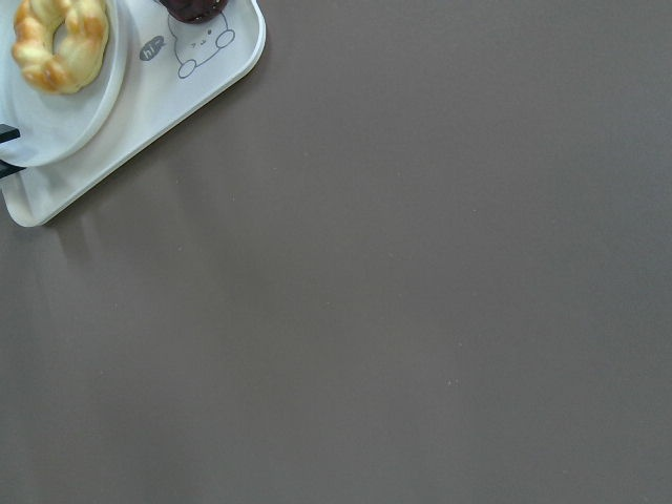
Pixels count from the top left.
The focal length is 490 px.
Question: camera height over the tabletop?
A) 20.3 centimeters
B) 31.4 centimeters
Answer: B

